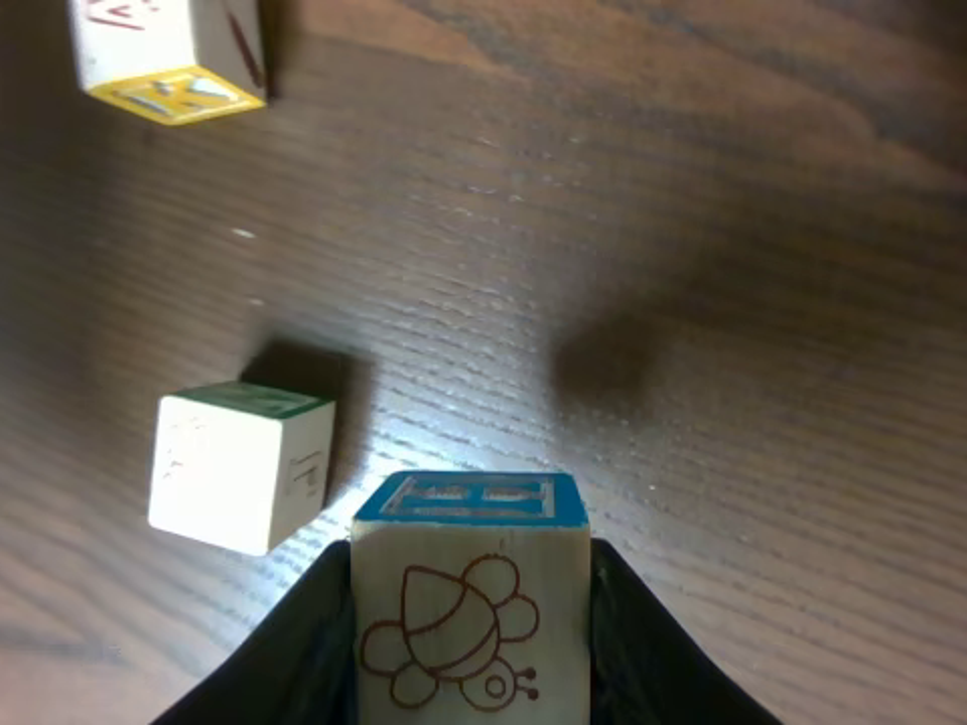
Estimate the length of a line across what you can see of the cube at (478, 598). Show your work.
Real size ≈ 2.9 cm
Endpoints: (355, 598), (589, 598)
Apparent size = 589 − 355 = 234 px
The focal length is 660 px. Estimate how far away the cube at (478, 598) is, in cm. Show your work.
Distance from the camera = focal length × real size ÷ apparent size = 660 × 2.9 ÷ 234 = 8.2 cm
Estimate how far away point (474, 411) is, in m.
0.15
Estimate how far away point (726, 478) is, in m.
0.14
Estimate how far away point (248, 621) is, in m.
0.17
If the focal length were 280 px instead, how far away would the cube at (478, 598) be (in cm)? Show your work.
Distance from the camera = focal length × real size ÷ apparent size = 280 × 2.9 ÷ 234 = 3.5 cm
